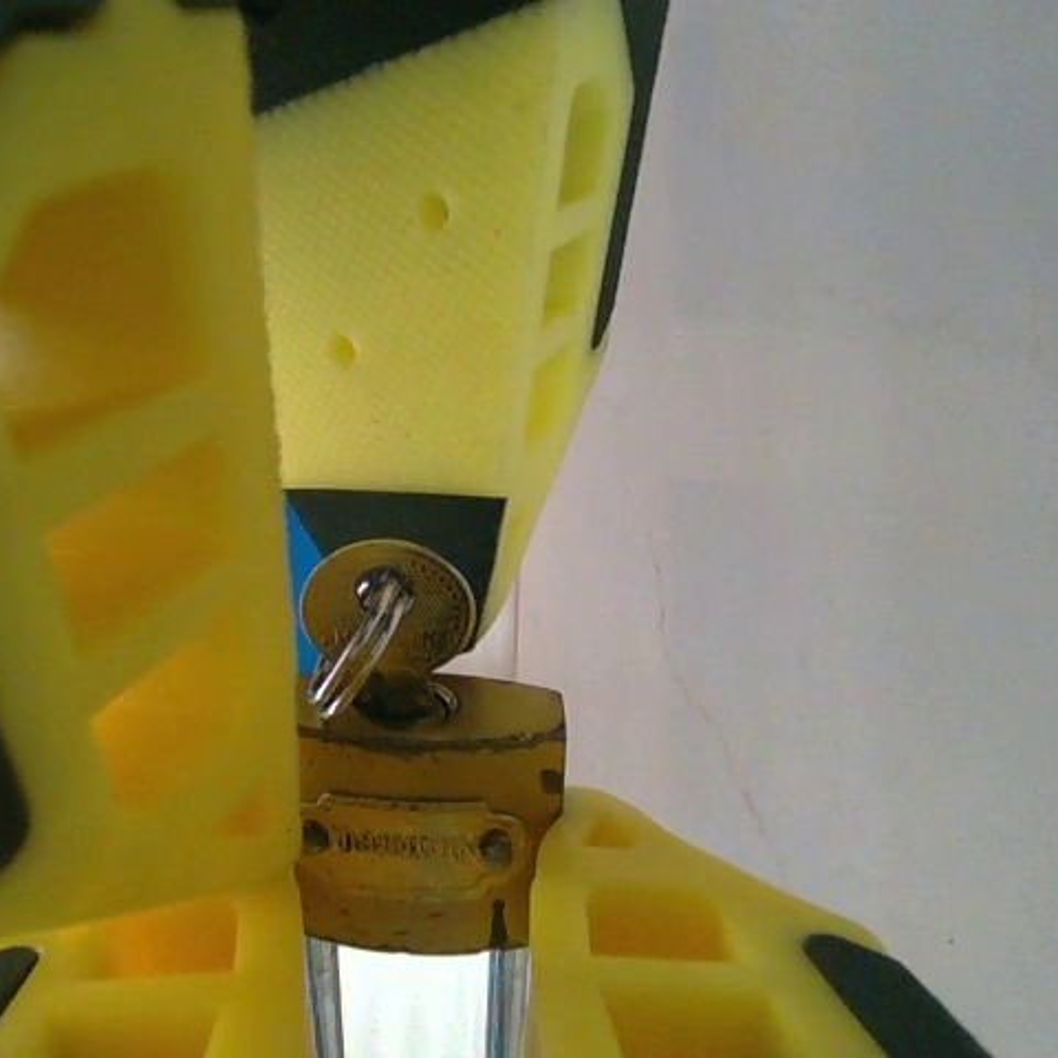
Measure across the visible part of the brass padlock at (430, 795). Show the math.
Physical size ≈ 2.5 cm
Endpoints: (430, 677), (430, 953)
Size in the image = 953 - 677 = 276 px
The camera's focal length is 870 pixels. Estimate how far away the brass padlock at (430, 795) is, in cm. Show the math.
Depth = focal length · physical size / size in the image = 870 · 2.5 / 276 = 7.9 cm
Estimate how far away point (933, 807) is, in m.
0.228
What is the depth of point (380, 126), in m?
0.074
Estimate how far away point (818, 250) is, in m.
0.288
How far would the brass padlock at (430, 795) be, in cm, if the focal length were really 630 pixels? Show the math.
Depth = focal length · physical size / size in the image = 630 · 2.5 / 276 = 5.7 cm
